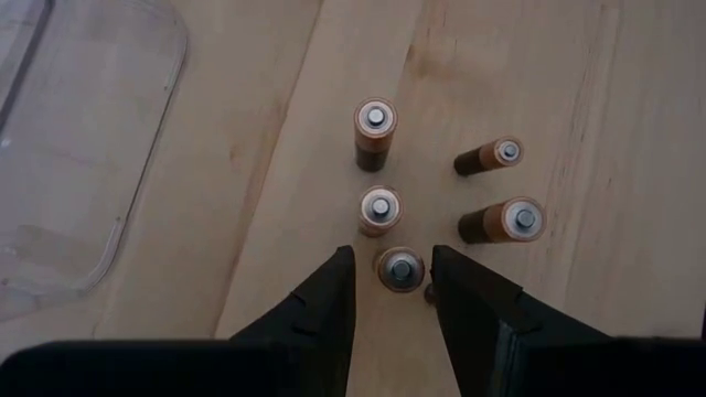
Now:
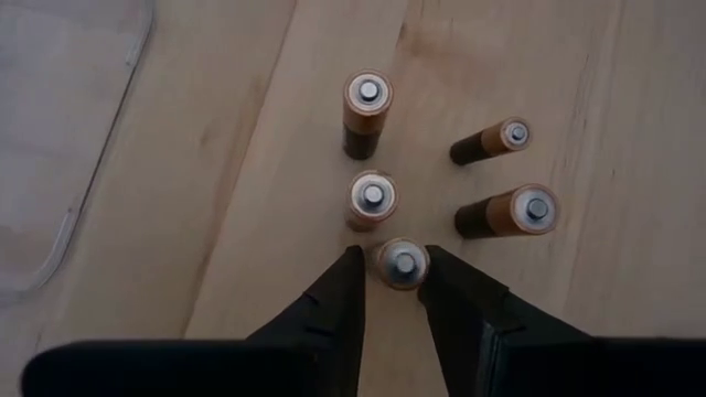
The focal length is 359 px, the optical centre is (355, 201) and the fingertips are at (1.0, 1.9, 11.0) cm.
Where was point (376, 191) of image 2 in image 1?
[383, 204]
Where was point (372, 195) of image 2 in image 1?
[379, 207]
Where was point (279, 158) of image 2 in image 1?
[299, 171]
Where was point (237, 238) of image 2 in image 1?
[262, 244]
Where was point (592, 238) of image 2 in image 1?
[589, 242]
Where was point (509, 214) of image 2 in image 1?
[500, 224]
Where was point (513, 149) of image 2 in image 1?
[506, 164]
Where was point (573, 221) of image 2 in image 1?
[570, 225]
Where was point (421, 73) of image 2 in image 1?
[428, 90]
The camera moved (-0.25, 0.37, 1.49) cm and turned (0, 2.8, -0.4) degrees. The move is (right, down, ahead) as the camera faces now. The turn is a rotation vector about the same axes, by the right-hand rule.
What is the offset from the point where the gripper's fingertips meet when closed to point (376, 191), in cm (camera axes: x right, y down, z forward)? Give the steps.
In image 1: (383, 204)
Lens distortion: small
With the camera's turn undone = (383, 204) rotated by (0, -2.8, 0.4) degrees = (365, 204)
Shift in y = 204 - 191 = 13 px
Pixels from centre = 204 - 201 = 3 px
Depth = (focal length · move down - pixels from centre · move ahead) / shift = (359 · 0.37 - 3 · 1.49) / 13 = (132.83 - 4.47) / 13 = 128.36 / 13 = 9.9 cm
Right of the camera = (x - centre x) · depth / focal length = (376 - 355) · 9.9 / 359 = 0.6 cm
Down from the camera = (y - centre y) · depth / focal length = (191 - 201) · 9.9 / 359 = -0.3 cm
From the fingertips = (right, down, depth) - fingertips = (0.6, -0.3, 9.9) - (1.0, 1.9, 11.0) = (-0.4, -2.2, -1.1) cm
Between the fingers? no
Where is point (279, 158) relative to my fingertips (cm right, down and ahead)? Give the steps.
In image 1: (299, 171)
Lens distortion: small
With the camera's turn undone = (299, 171) rotated by (0, -2.8, 0.4) degrees = (281, 170)
Shift in y = 170 - 158 = 12 px
Pixels from centre = 170 - 201 = -31 px
Depth = (focal length · move down - pixels from centre · move ahead) / shift = (359 · 0.37 - (-31) · 1.49) / 12 = (132.83 - (-46.19)) / 12 = 179.02 / 12 = 14.9 cm
Right of the camera = (x - centre x) · depth / focal length = (279 - 355) · 14.9 / 359 = -3.2 cm
Down from the camera = (y - centre y) · depth / focal length = (158 - 201) · 14.9 / 359 = -1.8 cm
From the fingertips = (right, down, depth) - fingertips = (-3.2, -1.8, 14.9) - (1.0, 1.9, 11.0) = (-4.2, -3.7, 3.9) cm
Between the fingers? no
